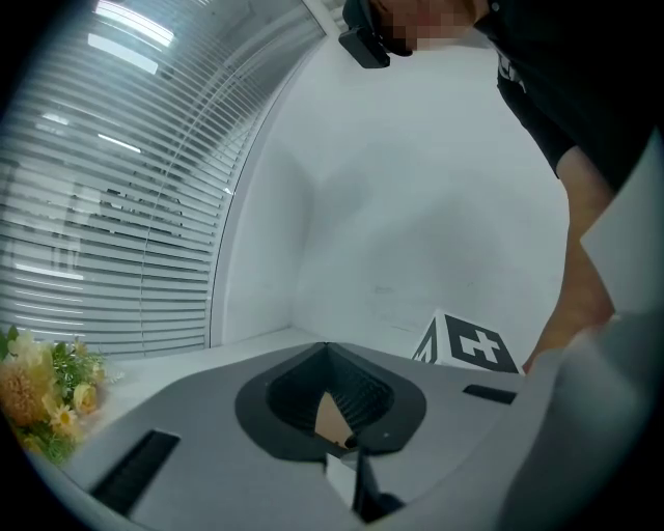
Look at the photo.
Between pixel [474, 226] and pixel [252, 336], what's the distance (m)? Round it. Straight line: 0.72 m.
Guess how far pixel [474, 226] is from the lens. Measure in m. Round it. It's about 0.35 m away.
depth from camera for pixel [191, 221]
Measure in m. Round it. Its depth is about 0.27 m.
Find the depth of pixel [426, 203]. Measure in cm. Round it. I'd estimate 42 cm.
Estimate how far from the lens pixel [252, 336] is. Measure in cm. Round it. Roughly 42 cm.
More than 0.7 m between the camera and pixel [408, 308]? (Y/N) N
